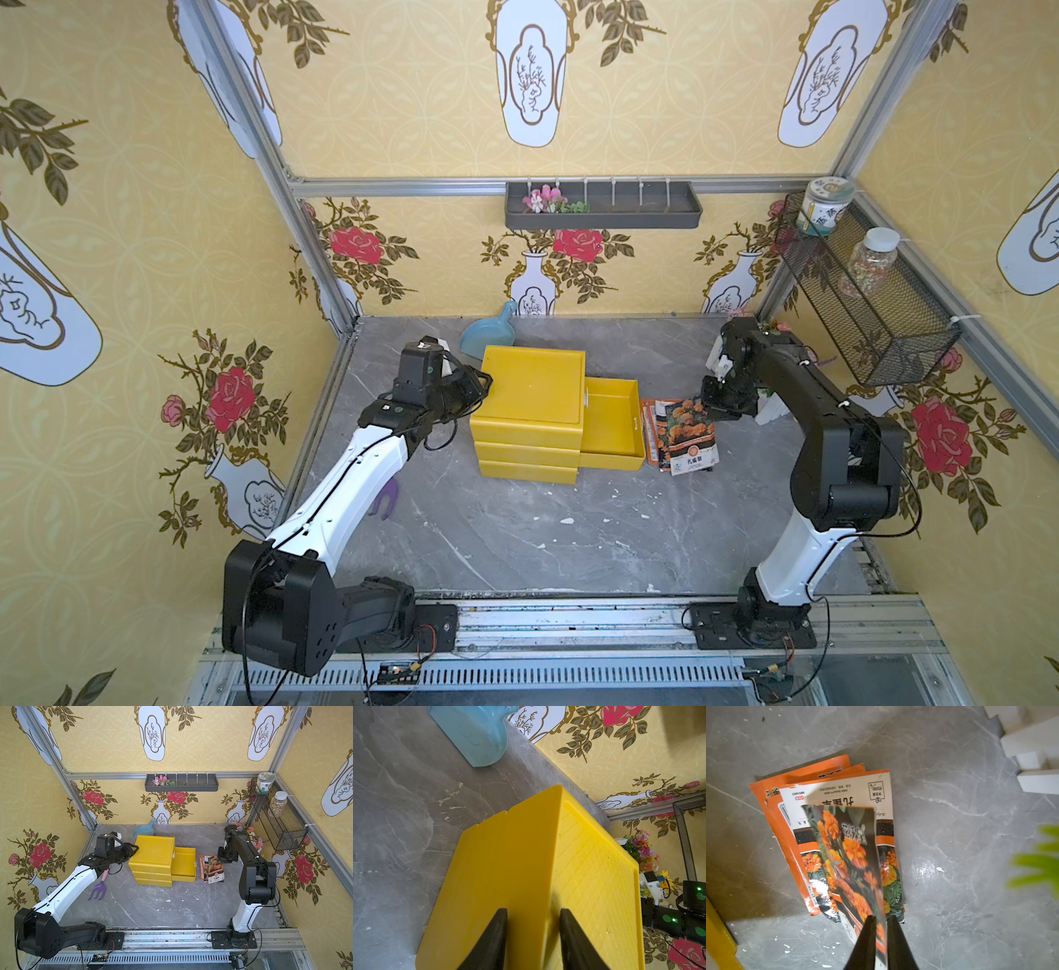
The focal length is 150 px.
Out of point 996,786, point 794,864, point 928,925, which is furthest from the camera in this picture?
point 928,925

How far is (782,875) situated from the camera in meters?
0.200

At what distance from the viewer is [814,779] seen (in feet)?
0.504

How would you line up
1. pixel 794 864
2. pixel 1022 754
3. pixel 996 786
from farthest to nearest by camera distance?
pixel 794 864, pixel 996 786, pixel 1022 754

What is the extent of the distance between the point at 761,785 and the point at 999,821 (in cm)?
25.9

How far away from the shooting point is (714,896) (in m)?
0.219

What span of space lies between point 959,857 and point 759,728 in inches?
9.80

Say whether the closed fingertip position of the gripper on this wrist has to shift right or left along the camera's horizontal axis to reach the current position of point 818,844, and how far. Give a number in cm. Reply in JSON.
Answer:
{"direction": "left", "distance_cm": 6.9}

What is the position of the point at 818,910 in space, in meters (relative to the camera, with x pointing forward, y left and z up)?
(0.209, 0.092, -0.097)

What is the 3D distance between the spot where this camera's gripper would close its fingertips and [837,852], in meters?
0.067

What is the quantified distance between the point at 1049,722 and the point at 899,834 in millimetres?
134

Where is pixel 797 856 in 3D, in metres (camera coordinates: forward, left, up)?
(0.175, 0.101, -0.021)

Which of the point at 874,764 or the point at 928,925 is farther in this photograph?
the point at 928,925

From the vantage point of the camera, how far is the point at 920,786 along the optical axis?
0.155 m

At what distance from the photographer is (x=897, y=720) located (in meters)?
0.138

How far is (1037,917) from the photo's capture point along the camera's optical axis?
0.657 ft

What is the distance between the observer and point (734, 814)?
0.176 meters

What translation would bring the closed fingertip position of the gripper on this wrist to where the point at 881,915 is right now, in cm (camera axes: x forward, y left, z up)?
(0.5, -0.2, 0.3)

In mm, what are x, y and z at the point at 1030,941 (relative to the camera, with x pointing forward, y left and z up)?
(214, -207, -137)

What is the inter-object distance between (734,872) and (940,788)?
0.287m

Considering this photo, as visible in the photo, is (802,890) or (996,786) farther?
(802,890)

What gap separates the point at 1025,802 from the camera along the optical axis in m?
0.156

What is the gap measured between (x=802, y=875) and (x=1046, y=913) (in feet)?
1.042

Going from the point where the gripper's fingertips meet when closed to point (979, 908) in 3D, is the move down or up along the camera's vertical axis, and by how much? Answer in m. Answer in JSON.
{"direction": "down", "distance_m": 0.036}

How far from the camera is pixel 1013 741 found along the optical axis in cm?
13.1

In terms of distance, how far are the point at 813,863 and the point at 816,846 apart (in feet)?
0.078

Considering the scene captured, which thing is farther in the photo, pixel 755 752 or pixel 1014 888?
pixel 1014 888
